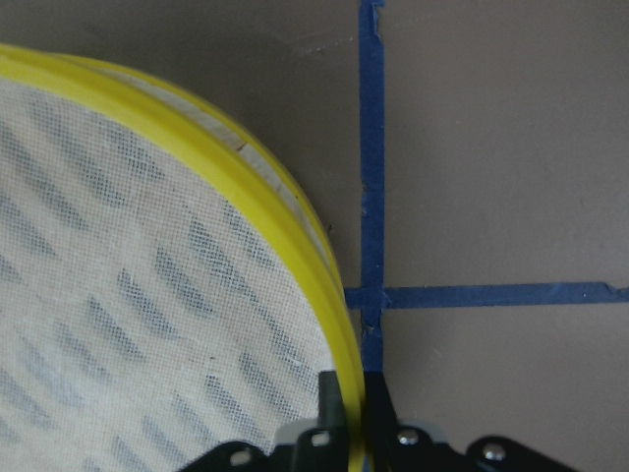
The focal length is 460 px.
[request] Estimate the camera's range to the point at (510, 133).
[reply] 184 mm
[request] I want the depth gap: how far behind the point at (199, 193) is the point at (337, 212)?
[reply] 32 mm
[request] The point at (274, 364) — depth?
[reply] 180 mm
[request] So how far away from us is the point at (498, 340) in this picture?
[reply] 206 mm
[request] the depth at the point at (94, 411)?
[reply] 200 mm
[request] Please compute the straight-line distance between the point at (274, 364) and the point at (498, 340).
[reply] 102 mm
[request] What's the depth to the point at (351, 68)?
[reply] 178 mm
